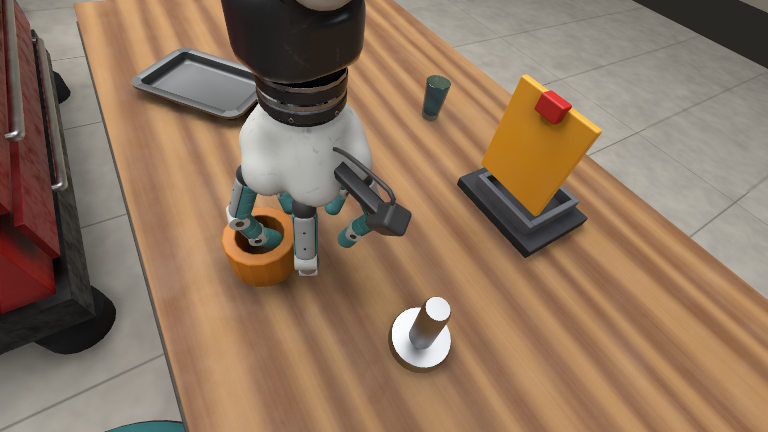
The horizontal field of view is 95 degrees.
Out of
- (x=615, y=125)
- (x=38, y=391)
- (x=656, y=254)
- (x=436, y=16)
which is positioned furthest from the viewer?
(x=436, y=16)

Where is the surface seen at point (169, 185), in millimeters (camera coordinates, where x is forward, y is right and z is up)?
(418, -251, 36)

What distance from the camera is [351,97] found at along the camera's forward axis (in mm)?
568

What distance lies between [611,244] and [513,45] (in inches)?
103.77

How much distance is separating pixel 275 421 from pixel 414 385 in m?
0.120

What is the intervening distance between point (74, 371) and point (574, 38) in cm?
355.7

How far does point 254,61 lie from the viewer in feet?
0.618

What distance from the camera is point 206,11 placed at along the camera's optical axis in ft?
2.219

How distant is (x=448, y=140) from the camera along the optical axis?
533 mm

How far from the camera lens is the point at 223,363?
309 millimetres

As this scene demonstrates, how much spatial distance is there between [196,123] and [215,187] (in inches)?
4.91

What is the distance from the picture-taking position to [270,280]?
1.141ft

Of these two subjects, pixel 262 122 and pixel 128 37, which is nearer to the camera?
pixel 262 122

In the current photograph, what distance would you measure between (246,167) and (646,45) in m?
3.780

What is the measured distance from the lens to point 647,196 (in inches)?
70.88

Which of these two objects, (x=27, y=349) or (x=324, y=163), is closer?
(x=324, y=163)

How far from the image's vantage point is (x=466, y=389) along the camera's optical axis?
0.321m

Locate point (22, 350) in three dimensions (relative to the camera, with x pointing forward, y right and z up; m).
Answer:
(1.041, -1.056, -0.393)

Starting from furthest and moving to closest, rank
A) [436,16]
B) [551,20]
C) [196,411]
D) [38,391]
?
[551,20], [436,16], [38,391], [196,411]

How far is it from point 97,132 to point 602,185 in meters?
1.959

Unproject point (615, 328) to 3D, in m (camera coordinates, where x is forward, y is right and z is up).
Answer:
(0.377, 0.245, -0.119)

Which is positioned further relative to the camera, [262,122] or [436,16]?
[436,16]

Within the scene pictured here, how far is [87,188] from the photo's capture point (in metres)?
1.410
